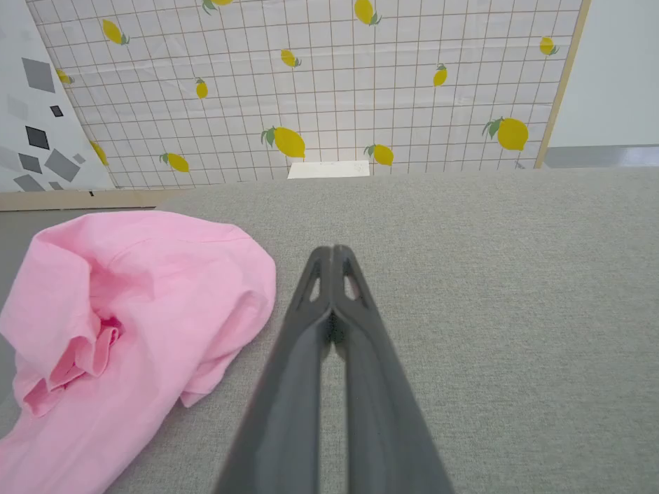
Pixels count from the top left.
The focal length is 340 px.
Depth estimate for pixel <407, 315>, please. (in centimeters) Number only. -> 26.3
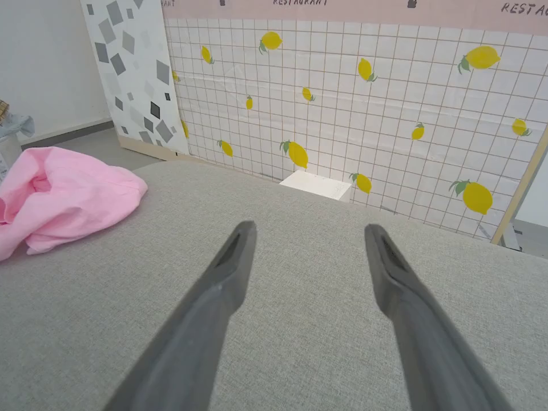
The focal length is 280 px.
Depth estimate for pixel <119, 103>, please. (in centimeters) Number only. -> 145.6
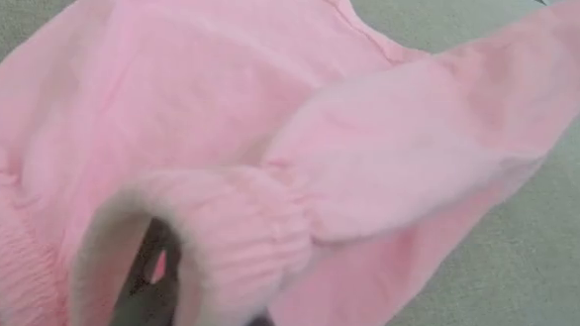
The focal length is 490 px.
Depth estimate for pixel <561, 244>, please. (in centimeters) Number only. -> 34.5
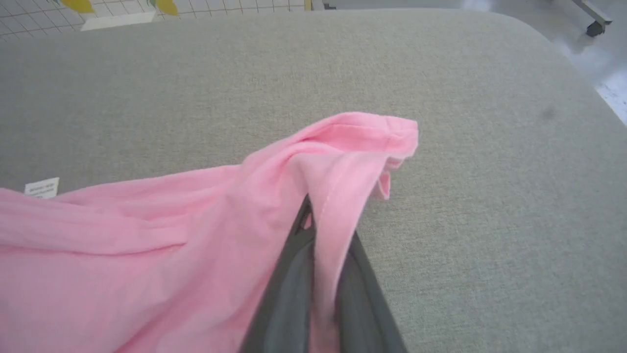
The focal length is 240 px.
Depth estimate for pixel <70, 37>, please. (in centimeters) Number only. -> 28.6
